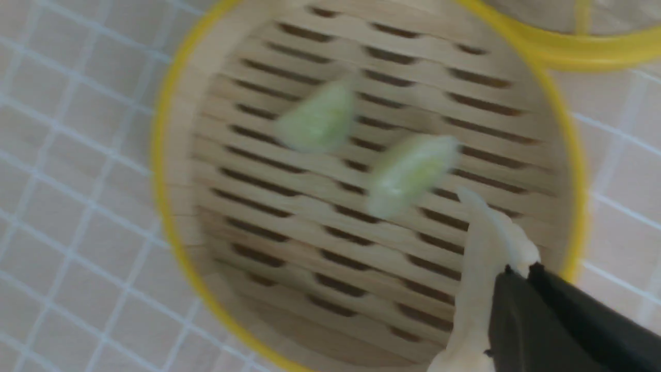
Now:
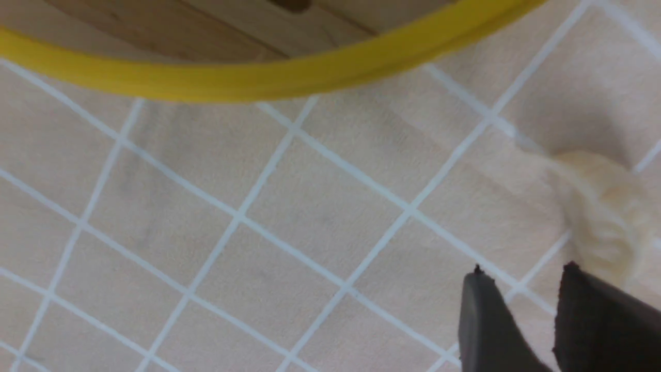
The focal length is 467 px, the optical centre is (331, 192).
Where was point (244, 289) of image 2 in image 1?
out of view
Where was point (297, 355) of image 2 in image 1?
out of view
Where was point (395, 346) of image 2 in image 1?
out of view
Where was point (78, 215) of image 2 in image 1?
out of view
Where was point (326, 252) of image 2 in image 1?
out of view
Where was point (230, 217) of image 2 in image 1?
out of view
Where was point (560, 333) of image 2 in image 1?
on the gripper
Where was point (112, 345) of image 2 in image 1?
out of view
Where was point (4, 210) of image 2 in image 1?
out of view
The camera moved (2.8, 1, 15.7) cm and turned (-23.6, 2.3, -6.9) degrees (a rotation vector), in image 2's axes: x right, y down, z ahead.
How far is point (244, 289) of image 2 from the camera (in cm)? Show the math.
In image 1: out of view, so can't triangulate
Depth by eye ≈ 18.3 cm
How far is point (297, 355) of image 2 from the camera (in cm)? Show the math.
In image 1: out of view, so can't triangulate
Depth by eye ≈ 19.1 cm
